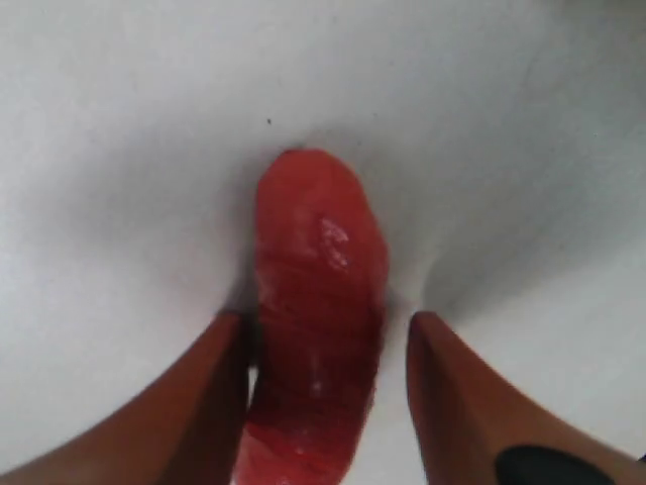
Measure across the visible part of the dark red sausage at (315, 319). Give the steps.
Actual size ≈ 2.8 cm
Edges: (258, 315), (383, 325)
Apparent size = sqrt((383 - 258)^2 + (325 - 315)^2) = 125 px
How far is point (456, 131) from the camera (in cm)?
11.5
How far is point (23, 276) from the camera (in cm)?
11.2
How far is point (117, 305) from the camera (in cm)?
11.9
